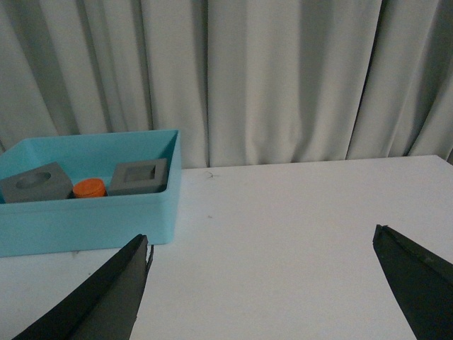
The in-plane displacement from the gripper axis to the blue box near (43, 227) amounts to 0.271 m to the left and 0.196 m down.
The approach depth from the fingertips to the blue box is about 0.230 m.
